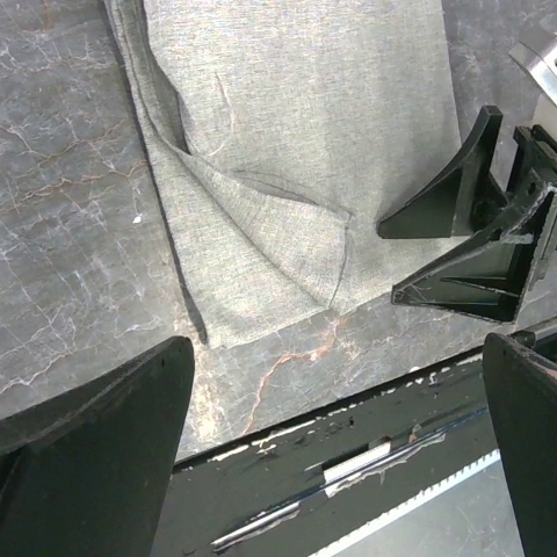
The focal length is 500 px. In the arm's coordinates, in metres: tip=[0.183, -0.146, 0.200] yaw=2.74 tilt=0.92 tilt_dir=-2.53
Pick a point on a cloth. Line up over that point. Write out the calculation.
Cloth: pixel (295, 92)
Going straight down, the gripper lands at: (158, 276)
Gap right in the picture ≈ 0.095 m
Gap up in the picture ≈ 0.119 m
Picture right, in the arm's axes = (cos(yaw), sin(yaw)) = (cos(2.74), sin(2.74)) = (-0.920, 0.391)
Picture up, in the arm's axes = (-sin(yaw), cos(yaw)) = (-0.391, -0.920)
Move = gap right * picture right + gap up * picture up = 0.095 * (-0.920, 0.391) + 0.119 * (-0.391, -0.920) = (-0.134, -0.072) m
Goal = tip + move = (0.183, -0.146) + (-0.134, -0.072) = (0.049, -0.218) m
Length of the move = sqrt((-0.134)^2 + (-0.072)^2) = 0.152 m
Already lined up (within 0.02 m)? 0.152 >= 0.02, so no
